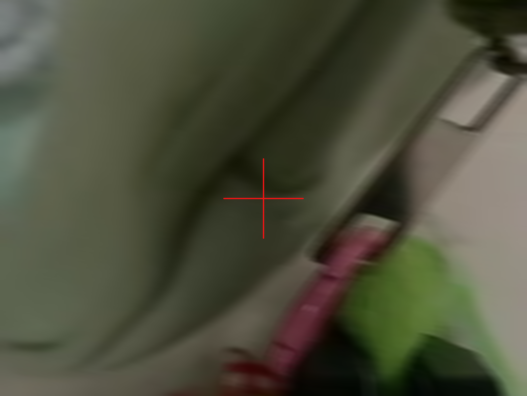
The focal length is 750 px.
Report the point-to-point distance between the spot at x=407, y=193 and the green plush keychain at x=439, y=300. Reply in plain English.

13 millimetres or so.

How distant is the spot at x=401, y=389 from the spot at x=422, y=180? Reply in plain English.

Roughly 25 millimetres in a straight line.

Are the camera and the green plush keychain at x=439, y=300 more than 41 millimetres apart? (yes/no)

Yes.

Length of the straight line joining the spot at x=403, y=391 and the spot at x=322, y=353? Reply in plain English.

I'd say 10 millimetres.

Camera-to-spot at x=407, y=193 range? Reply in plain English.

Roughly 87 millimetres.

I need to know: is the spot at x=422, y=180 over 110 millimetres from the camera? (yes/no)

No.

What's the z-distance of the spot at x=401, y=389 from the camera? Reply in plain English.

Around 78 millimetres.

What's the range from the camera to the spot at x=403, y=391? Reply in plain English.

That's 78 millimetres.

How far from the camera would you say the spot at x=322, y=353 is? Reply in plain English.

The spot at x=322, y=353 sits about 78 millimetres away.

